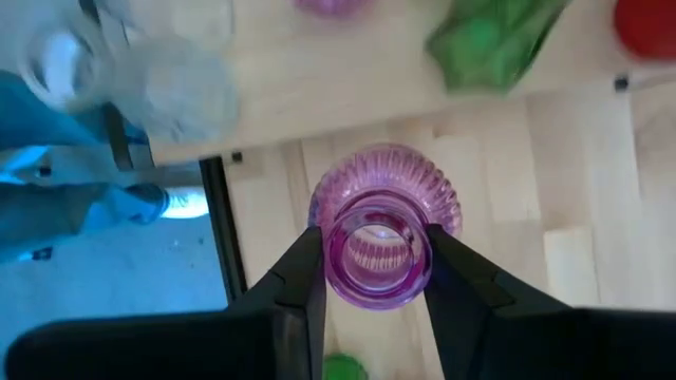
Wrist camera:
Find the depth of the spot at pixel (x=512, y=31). 197 millimeters
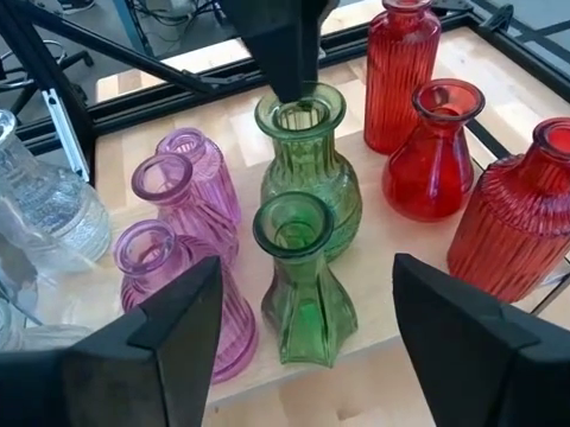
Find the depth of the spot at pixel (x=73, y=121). 617 millimeters
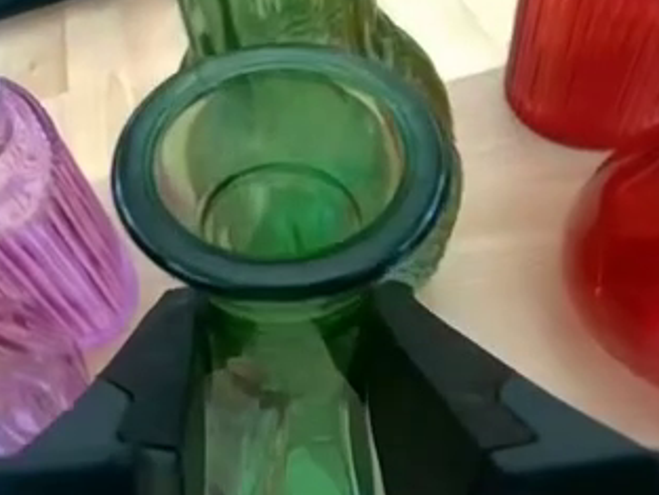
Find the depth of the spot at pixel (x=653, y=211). 168 millimeters
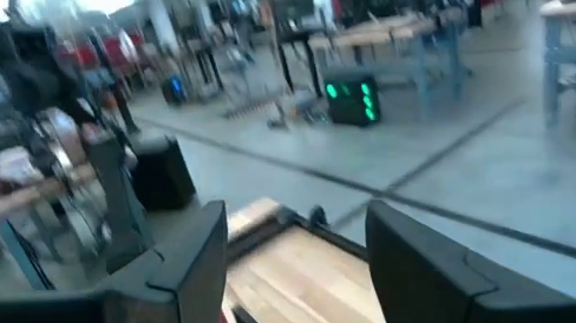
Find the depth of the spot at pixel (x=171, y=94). 5809 millimeters
